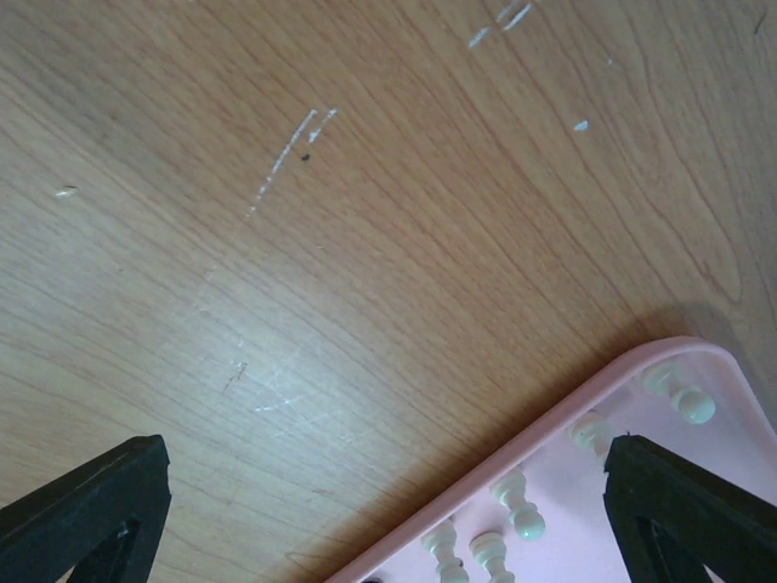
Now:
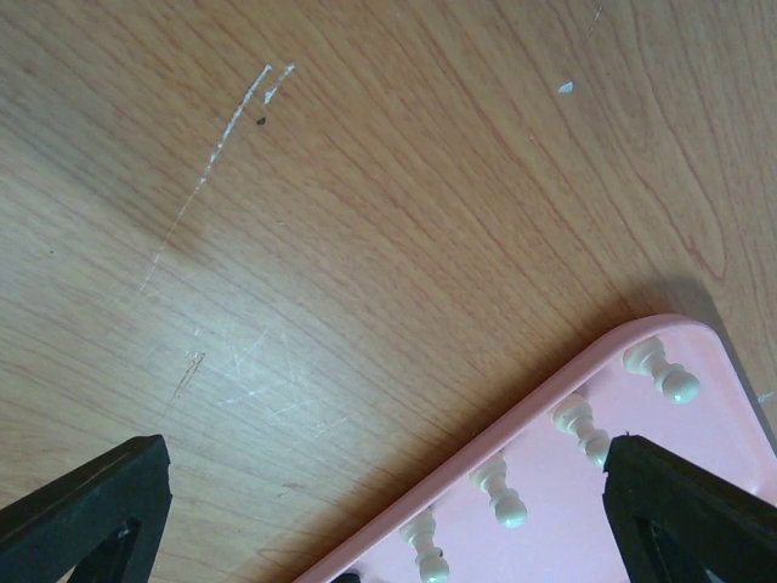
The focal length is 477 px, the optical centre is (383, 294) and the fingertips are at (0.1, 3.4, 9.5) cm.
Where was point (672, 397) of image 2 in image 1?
[687, 417]
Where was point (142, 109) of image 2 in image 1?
[204, 148]
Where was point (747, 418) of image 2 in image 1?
[768, 441]
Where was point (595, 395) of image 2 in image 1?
[613, 414]
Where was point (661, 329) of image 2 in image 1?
[676, 351]
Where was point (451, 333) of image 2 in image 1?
[473, 350]
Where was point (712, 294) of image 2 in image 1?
[728, 318]
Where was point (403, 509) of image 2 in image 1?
[425, 519]
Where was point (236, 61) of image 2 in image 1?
[286, 107]
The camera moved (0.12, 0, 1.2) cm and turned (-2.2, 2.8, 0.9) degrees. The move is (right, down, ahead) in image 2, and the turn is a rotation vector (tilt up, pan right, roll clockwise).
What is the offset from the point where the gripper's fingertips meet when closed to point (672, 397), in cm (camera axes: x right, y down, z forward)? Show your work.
Same point in image 1: (687, 417)
Lens distortion: small
With the camera's turn undone = (687, 417) rotated by (2.2, -2.8, -0.9) degrees = (654, 390)
Parallax in x = 654 - 672 = -18 px
Pixels from centre = 654 - 383 = 271 px
Depth = (focal length * move right - pixels from centre * move ahead) / parallax = (477 * 0.12 - 271 * 1.2) / (-18) = (57.24 - 325.2) / (-18) = -267.96 / (-18) = 14.9 cm
Right of the camera = (x - centre x) * depth / focal length = (672 - 383) * 14.9 / 477 = 9.0 cm
Down from the camera = (y - centre y) * depth / focal length = (397 - 294) * 14.9 / 477 = 3.2 cm
From the fingertips = (right, down, depth) - fingertips = (9.0, 3.2, 14.9) - (0.1, 3.4, 9.5) = (8.9, -0.2, 5.4) cm
Would closing now pinch that exact spot? no
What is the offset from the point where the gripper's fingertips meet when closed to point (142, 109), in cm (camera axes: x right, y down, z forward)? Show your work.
Same point in image 1: (204, 148)
Lens distortion: small
With the camera's turn undone = (204, 148) rotated by (2.2, -2.8, -0.9) degrees = (172, 128)
Parallax in x = 172 - 142 = 30 px
Pixels from centre = 172 - 383 = -211 px
Depth = (focal length * move right - pixels from centre * move ahead) / parallax = (477 * 0.12 - (-211) * 1.2) / 30 = (57.24 - (-253.2)) / 30 = 310.44 / 30 = 10.3 cm
Right of the camera = (x - centre x) * depth / focal length = (142 - 383) * 10.3 / 477 = -5.2 cm
Down from the camera = (y - centre y) * depth / focal length = (109 - 294) * 10.3 / 477 = -4.0 cm
From the fingertips = (right, down, depth) - fingertips = (-5.2, -4.0, 10.3) - (0.1, 3.4, 9.5) = (-5.3, -7.4, 0.8) cm
Would closing now pinch that exact spot? no
